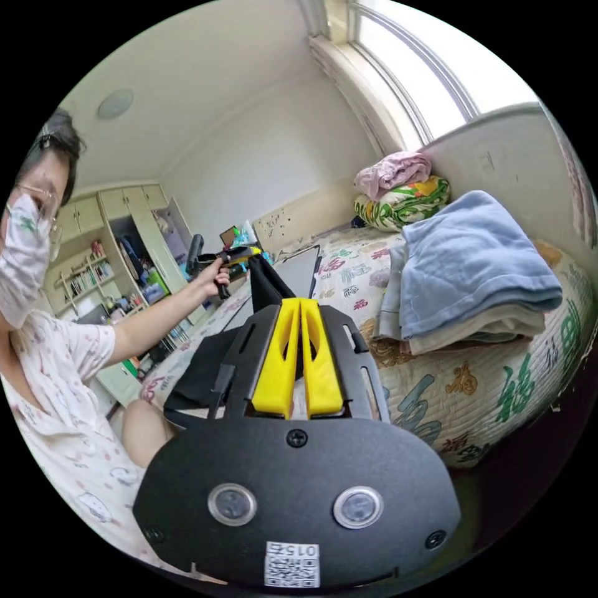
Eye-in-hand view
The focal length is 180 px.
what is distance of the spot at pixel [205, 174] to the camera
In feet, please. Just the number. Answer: 9.3
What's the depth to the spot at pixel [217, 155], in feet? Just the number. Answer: 8.5
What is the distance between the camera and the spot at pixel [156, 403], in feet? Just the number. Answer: 2.3
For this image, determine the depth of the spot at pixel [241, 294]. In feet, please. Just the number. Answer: 6.6
